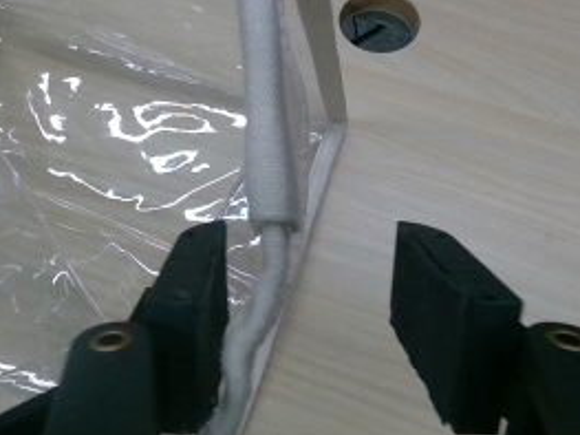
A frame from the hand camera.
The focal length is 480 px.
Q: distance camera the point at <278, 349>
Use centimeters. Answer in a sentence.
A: The image puts the point at <278, 349> at a depth of 23.2cm.
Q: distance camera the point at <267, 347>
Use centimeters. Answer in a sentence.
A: The image puts the point at <267, 347> at a depth of 23.0cm.
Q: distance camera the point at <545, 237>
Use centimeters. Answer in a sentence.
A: The image puts the point at <545, 237> at a depth of 25.1cm.
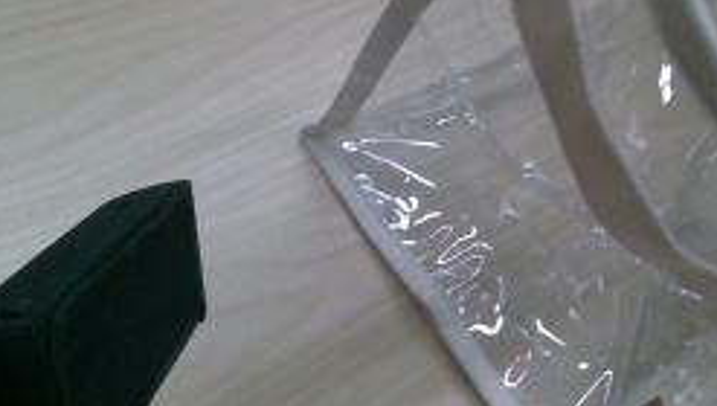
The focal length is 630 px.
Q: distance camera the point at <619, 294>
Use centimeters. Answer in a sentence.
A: The image puts the point at <619, 294> at a depth of 28.4cm.
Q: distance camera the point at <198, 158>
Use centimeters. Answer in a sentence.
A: The image puts the point at <198, 158> at a depth of 27.8cm.
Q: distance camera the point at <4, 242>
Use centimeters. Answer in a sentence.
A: The image puts the point at <4, 242> at a depth of 25.0cm.
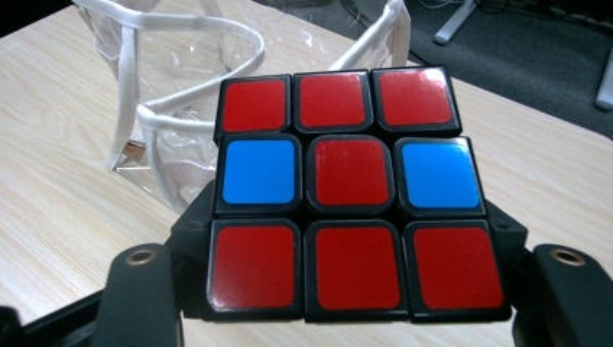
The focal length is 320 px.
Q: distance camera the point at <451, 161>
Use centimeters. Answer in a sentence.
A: The image puts the point at <451, 161> at a depth of 7.7cm.
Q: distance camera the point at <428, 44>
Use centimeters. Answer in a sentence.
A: The image puts the point at <428, 44> at a depth of 155.4cm.
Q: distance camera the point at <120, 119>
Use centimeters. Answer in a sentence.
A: The image puts the point at <120, 119> at a depth of 23.2cm.
